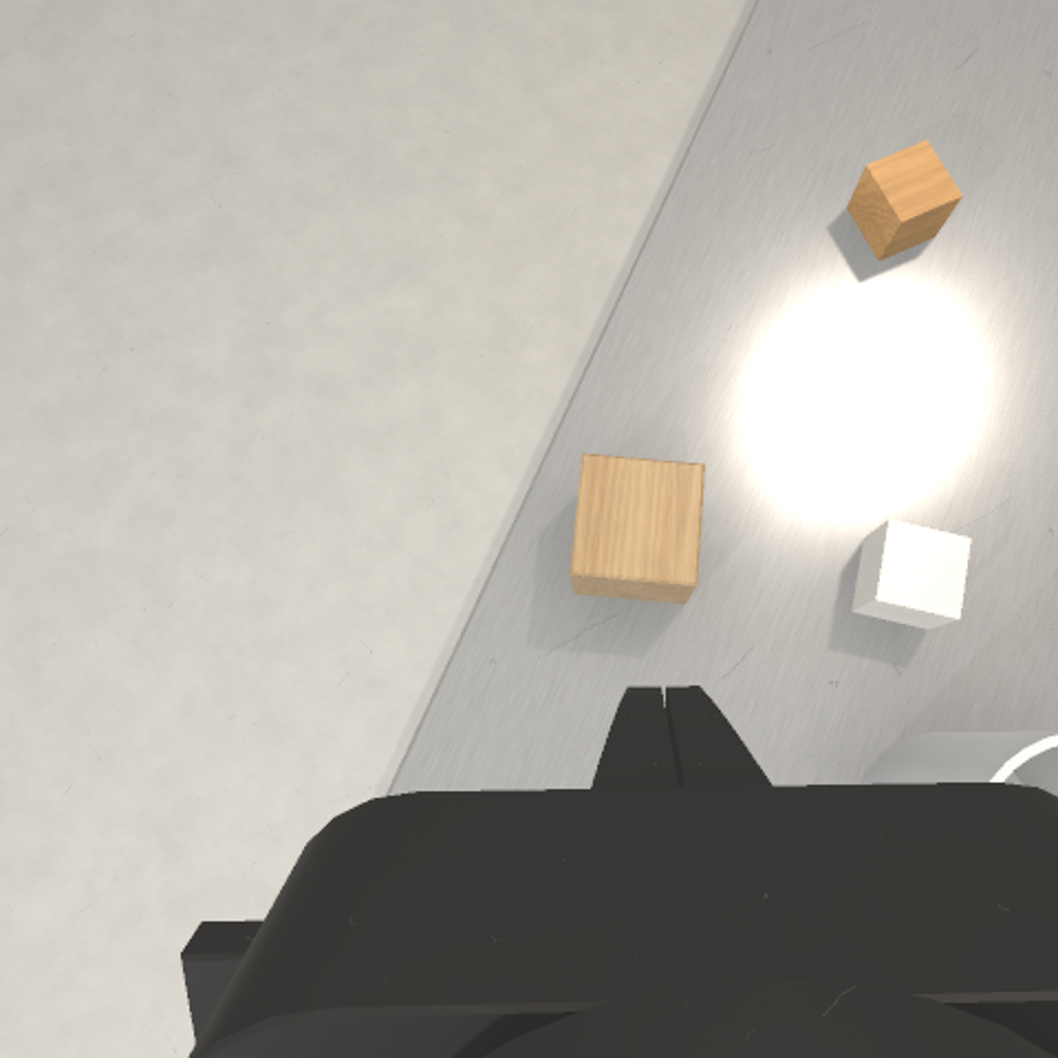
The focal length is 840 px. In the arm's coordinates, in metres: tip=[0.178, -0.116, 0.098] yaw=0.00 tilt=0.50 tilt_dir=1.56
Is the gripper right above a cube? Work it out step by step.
Cube: at (638, 527)
Going straight down, the gripper lands at: (631, 723)
Gap right in the image ≈ 0.002 m
Gap up in the image ≈ 0.072 m
Image right, in the arm's axes = (cos(yaw), sin(yaw)) = (cos(0.00), sin(0.00)) = (1.000, 0.000)
Image up, in the arm's axes = (-sin(yaw), cos(yaw)) = (0.000, 1.000)
Move = gap right × image right + gap up × image up = 0.002 × (1.000, 0.000) + 0.072 × (0.000, 1.000) = (0.002, 0.072) m
Target = tip + move = (0.178, -0.116) + (0.002, 0.072) = (0.180, -0.044) m
Distance to move = √(0.002² + 0.072²) = 0.072 m
Lined up (within 0.02 m)? 0.072 ≥ 0.02, so no
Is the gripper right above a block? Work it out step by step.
Block: at (911, 576)
Going straight down, the gripper lands at: (631, 723)
Gap right in the image ≈ 0.112 m
Gap up in the image ≈ 0.055 m
Image right, in the arm's axes = (cos(yaw), sin(yaw)) = (cos(0.00), sin(0.00)) = (1.000, 0.000)
Image up, in the arm's axes = (-sin(yaw), cos(yaw)) = (0.000, 1.000)
Move = gap right × image right + gap up × image up = 0.112 × (1.000, 0.000) + 0.055 × (0.000, 1.000) = (0.112, 0.055) m
Target = tip + move = (0.178, -0.116) + (0.112, 0.055) = (0.290, -0.061) m
Distance to move = √(0.112² + 0.055²) = 0.125 m
Lined up (within 0.02 m)? 0.125 ≥ 0.02, so no
